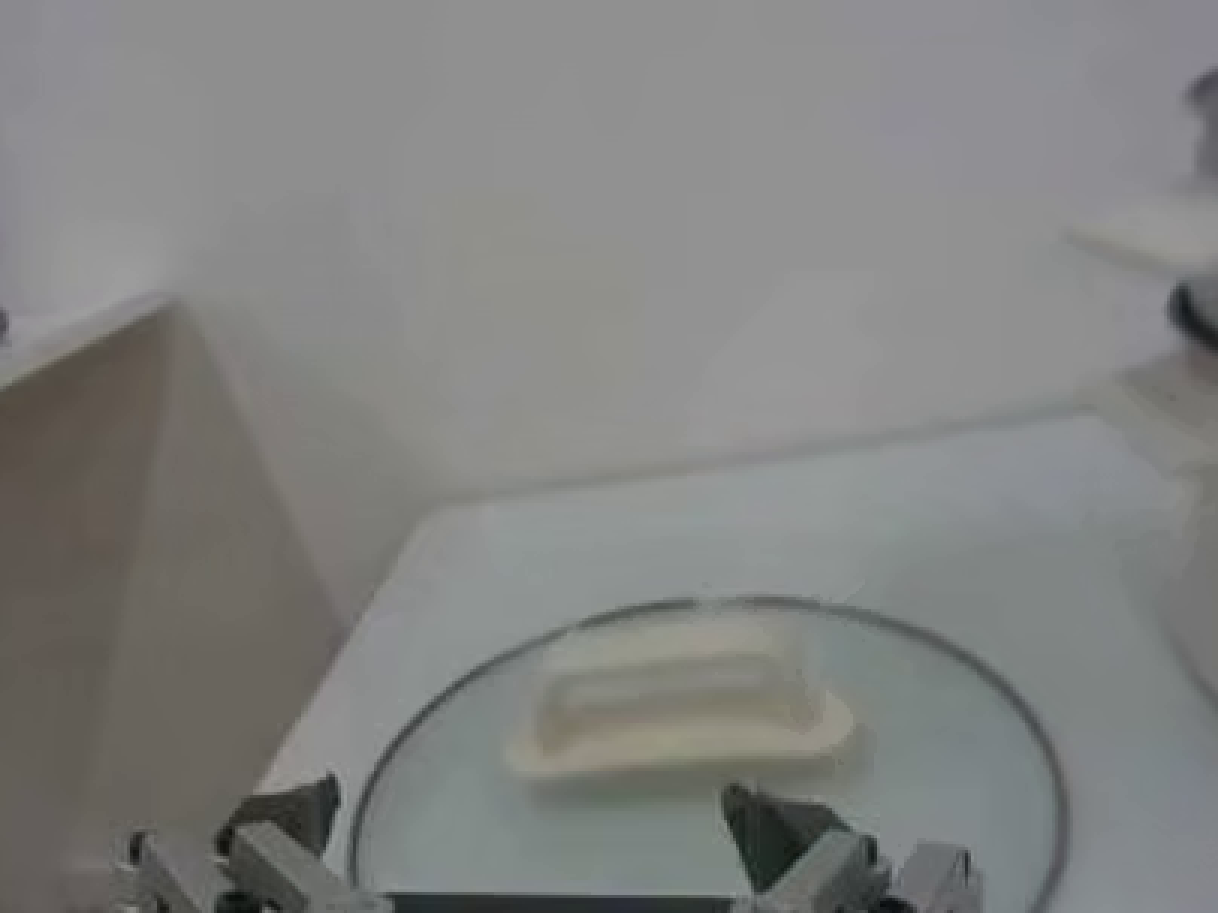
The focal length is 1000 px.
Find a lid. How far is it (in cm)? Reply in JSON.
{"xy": [948, 772], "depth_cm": 38.1}
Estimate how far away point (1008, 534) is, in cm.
52.8
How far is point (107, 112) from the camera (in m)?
0.699
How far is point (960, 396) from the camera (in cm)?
65.5
